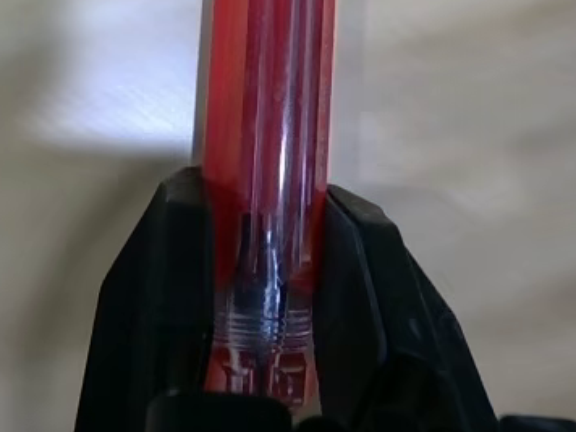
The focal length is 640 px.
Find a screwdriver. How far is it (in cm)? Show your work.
Pixel: (267, 97)
Edges: (198, 163), (328, 169)
Size in the image = √((328 - 198)² + (169 - 163)²) = 130 px
Actual size ≈ 2.3 cm
Distance from the camera = focal length · actual size / size in the image = 640 · 2.3 / 130 = 11.3 cm
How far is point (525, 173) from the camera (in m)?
0.13
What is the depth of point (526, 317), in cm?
13.2
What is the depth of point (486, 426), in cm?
6.9
